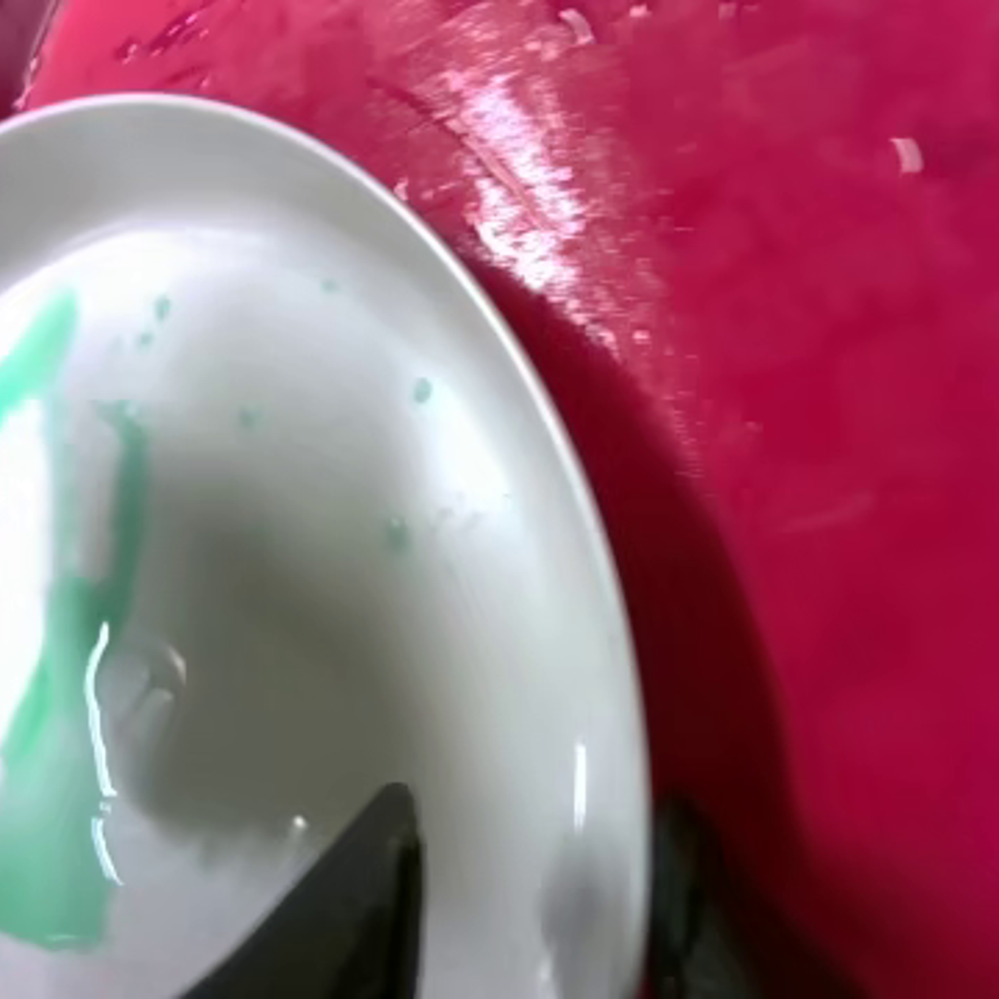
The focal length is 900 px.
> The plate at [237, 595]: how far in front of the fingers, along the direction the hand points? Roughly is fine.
The plate: 4 cm.
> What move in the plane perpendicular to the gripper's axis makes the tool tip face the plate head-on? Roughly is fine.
Jog 4 cm left and 0 cm up.
